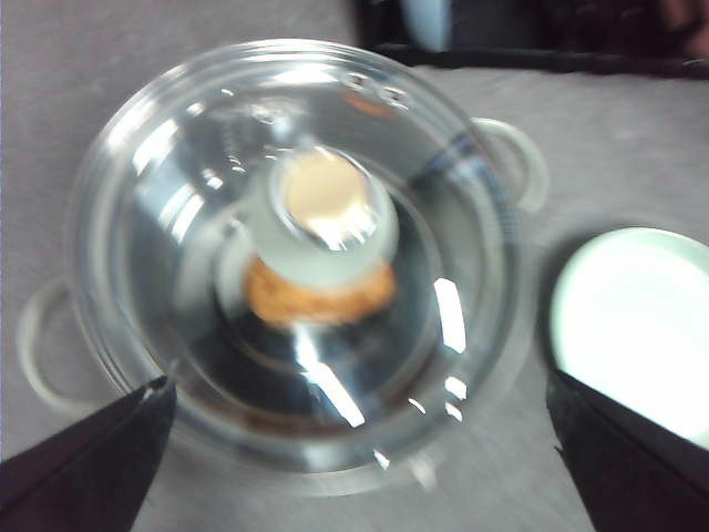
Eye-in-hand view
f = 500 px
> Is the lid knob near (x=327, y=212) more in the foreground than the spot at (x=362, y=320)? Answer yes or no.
Yes
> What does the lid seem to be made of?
It seems to be made mostly of clear glass.
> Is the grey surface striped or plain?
It looks plain, with a slightly mottled grey texture.
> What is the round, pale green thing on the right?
A plate or shallow dish.
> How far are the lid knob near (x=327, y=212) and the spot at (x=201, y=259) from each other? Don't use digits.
Seventeen centimetres
